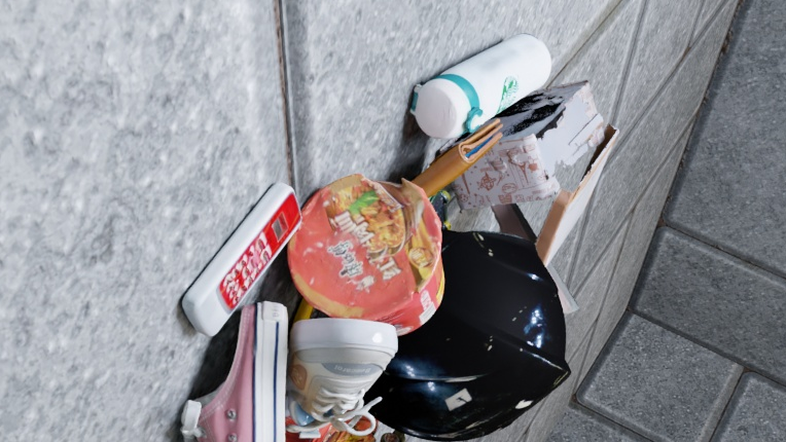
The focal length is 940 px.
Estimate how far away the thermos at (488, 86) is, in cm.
100.2
